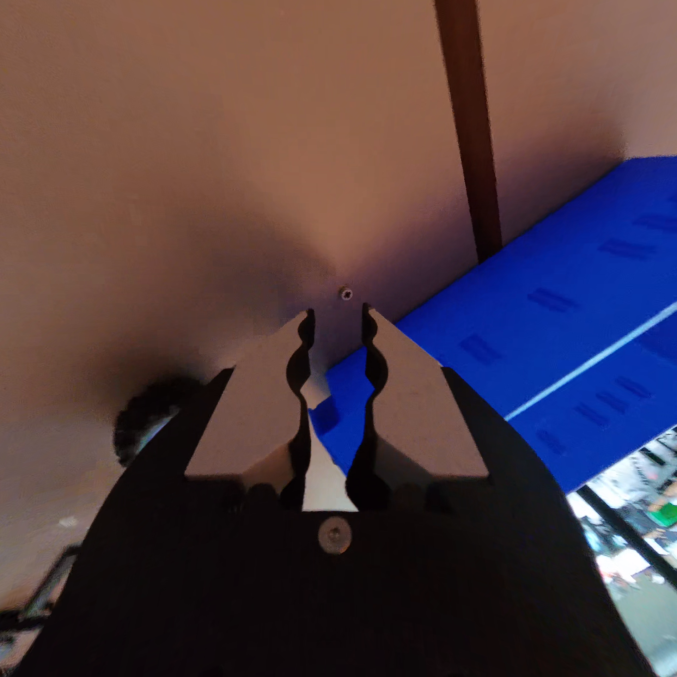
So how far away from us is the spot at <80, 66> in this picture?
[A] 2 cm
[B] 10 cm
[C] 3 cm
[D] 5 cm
[B]
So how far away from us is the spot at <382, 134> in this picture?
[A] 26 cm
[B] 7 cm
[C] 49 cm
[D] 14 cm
[D]
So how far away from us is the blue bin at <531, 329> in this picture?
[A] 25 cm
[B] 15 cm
[B]
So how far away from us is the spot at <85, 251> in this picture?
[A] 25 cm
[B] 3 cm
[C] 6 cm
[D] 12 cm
[D]
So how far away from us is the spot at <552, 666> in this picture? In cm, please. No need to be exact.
4 cm.
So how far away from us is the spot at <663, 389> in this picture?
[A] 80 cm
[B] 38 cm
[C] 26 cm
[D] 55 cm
[C]
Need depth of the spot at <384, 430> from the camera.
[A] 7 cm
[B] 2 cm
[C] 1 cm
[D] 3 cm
[A]
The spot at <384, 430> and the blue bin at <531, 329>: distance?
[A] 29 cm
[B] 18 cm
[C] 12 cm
[C]
